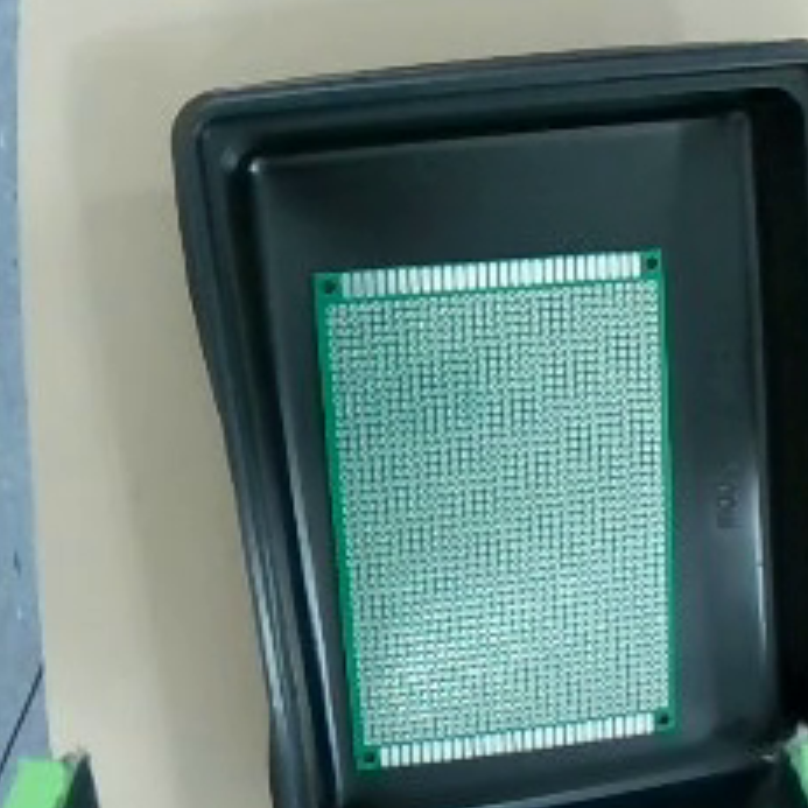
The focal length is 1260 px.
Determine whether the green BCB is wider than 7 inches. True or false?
false
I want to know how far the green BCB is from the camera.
around 11.3 inches
